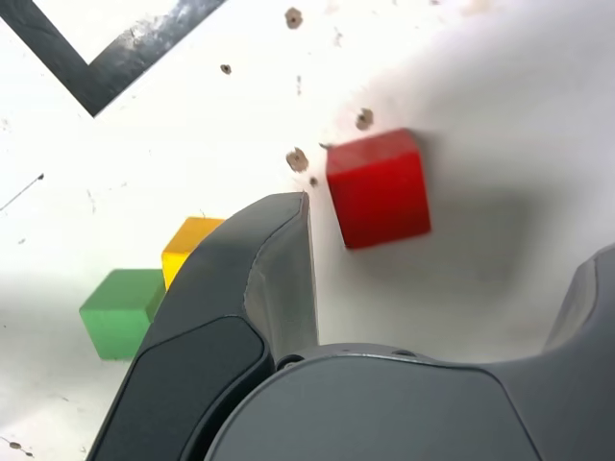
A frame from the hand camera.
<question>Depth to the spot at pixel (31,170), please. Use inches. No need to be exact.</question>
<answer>Roughly 8 inches.</answer>
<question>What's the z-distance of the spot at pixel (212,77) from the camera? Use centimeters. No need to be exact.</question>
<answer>It's 18 centimeters away.</answer>
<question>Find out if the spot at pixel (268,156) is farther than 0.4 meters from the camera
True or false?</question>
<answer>false</answer>
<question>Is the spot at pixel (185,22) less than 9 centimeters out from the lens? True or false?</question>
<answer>false</answer>
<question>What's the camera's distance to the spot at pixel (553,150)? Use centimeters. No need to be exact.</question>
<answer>Somewhere near 18 centimeters.</answer>
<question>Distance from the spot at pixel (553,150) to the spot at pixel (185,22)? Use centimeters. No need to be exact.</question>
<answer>Looks like 19 centimeters.</answer>
